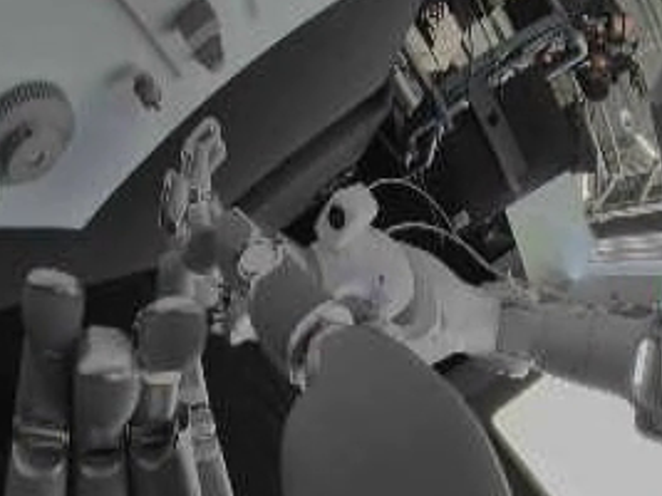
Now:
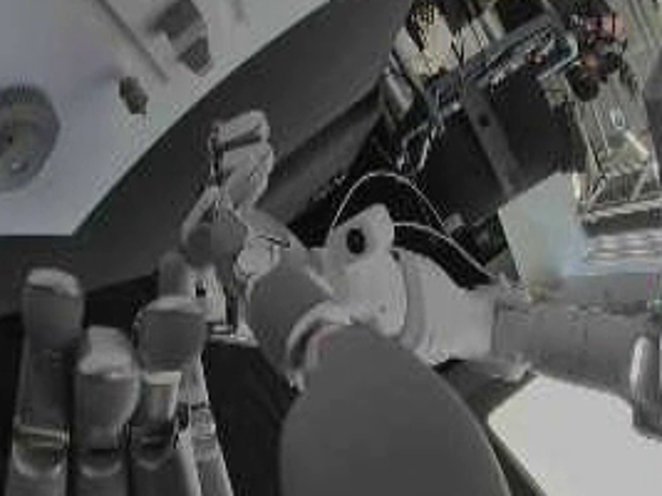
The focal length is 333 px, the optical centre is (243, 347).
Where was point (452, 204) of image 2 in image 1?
[459, 202]
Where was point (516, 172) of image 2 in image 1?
[525, 171]
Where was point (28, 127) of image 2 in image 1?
[46, 121]
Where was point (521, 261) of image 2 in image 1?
[528, 260]
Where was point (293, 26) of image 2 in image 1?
[304, 24]
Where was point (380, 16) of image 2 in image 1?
[390, 15]
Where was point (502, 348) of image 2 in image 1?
[507, 346]
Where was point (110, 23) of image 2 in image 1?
[126, 21]
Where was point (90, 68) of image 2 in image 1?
[106, 64]
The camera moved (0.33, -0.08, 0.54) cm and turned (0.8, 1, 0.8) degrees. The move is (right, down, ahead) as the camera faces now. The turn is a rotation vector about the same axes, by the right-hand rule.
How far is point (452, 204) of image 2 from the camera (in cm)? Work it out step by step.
In image 1: (459, 202)
Lens distortion: too large to triangulate
Estimated depth ≈ 96.9 cm
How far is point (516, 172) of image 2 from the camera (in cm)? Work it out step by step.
In image 1: (525, 171)
Lens distortion: too large to triangulate
Estimated depth ≈ 78.9 cm
